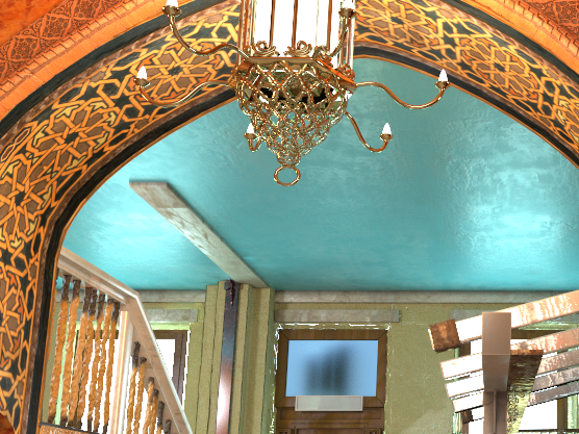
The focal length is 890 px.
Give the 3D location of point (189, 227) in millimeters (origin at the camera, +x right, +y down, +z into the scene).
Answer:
(-1033, 134, 10063)

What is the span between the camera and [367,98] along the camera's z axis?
6844 mm

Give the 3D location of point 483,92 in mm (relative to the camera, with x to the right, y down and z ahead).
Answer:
(1202, -812, 5742)

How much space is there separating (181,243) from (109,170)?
15.3 ft

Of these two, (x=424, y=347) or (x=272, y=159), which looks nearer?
(x=272, y=159)

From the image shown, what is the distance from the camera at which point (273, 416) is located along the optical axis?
12.4 metres

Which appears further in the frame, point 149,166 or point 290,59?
point 149,166

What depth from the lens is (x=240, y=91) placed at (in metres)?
3.90

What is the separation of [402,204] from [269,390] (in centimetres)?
439

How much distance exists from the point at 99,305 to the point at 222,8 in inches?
101

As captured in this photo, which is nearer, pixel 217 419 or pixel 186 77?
pixel 186 77

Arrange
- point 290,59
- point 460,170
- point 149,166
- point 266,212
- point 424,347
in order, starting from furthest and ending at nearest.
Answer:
point 424,347 > point 266,212 > point 149,166 > point 460,170 > point 290,59

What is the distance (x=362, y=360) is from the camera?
40.6 ft

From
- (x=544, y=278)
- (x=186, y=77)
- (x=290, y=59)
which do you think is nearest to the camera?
(x=290, y=59)

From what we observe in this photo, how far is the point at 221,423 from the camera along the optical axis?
38.4ft

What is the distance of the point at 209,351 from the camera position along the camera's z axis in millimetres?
12358

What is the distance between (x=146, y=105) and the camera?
5.87 metres

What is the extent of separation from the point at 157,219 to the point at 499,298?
185 inches

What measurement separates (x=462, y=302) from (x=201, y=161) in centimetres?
507

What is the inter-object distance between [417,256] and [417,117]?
3863 mm

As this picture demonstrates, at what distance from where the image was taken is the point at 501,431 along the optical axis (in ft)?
21.2

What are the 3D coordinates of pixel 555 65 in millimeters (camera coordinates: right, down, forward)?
(1392, -838, 4774)

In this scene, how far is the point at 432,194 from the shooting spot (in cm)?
862
